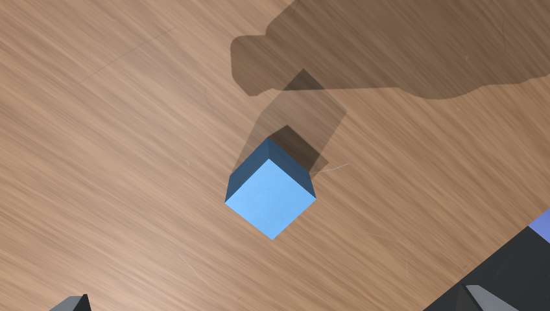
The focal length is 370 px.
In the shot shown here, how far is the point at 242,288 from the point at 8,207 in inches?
6.92

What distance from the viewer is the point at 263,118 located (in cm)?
23.8

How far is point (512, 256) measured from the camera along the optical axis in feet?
4.76

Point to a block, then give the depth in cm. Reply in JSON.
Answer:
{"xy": [270, 189], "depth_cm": 21.4}

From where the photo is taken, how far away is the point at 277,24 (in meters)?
0.22

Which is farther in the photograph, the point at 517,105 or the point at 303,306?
the point at 303,306

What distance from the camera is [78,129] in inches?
9.33

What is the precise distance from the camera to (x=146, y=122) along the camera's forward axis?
236 millimetres

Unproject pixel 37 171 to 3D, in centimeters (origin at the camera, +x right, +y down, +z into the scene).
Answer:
(-15.8, 1.1, 24.6)

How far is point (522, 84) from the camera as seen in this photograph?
23.5 cm

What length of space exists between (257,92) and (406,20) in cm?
9.8

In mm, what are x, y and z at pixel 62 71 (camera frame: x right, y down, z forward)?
(-128, -51, 223)

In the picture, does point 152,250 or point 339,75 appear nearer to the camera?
point 339,75

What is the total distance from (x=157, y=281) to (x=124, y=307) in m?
0.04

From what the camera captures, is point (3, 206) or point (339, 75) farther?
point (3, 206)

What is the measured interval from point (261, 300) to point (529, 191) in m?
0.21

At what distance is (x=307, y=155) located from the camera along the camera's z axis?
0.25m

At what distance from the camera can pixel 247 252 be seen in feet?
0.90
